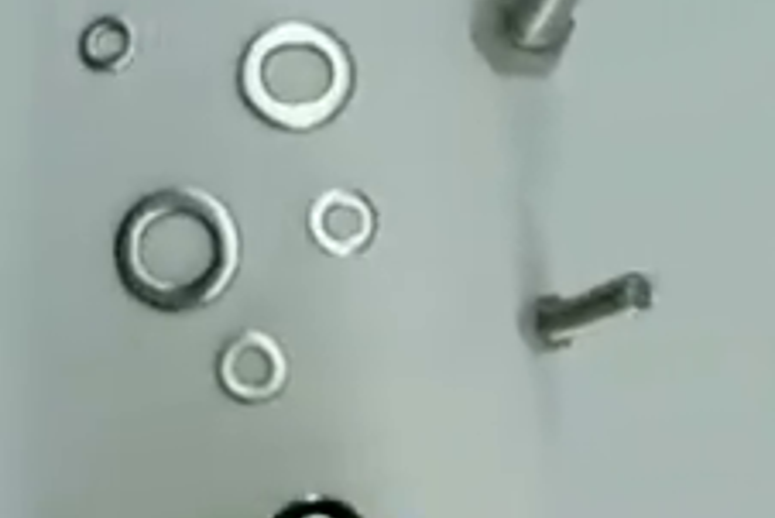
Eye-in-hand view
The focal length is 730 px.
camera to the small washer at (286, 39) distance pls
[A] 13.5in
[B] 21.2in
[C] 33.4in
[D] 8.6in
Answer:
D
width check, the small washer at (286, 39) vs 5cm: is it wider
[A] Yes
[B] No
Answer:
B
